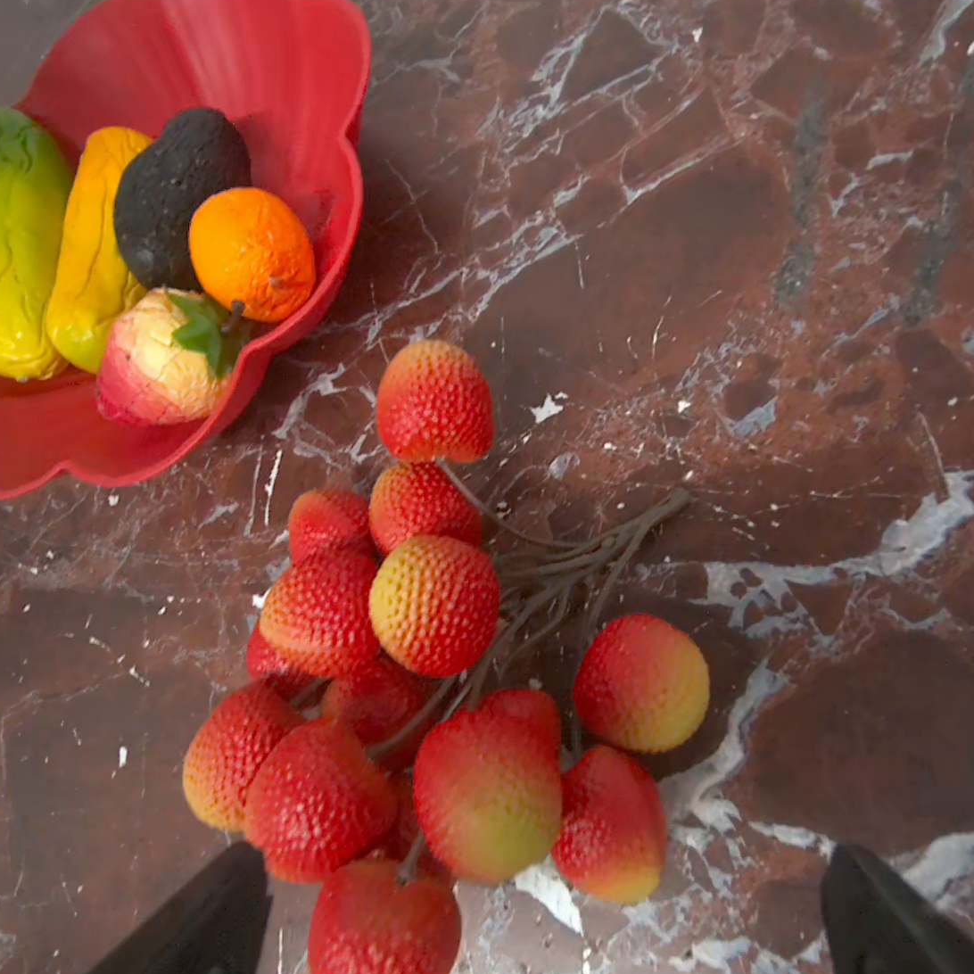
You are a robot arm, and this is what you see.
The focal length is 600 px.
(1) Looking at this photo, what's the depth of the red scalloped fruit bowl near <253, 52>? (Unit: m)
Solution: Roughly 0.293 m
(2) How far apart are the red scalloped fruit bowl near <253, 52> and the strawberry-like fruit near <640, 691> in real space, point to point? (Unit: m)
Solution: Roughly 0.332 m
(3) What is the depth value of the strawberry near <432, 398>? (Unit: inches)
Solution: Roughly 7.3 in
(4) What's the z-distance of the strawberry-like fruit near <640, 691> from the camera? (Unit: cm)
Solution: Roughly 16.6 cm
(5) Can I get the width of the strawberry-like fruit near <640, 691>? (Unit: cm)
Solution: Roughly 3.6 cm
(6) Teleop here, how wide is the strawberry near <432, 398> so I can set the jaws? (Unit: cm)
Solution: Roughly 3.6 cm
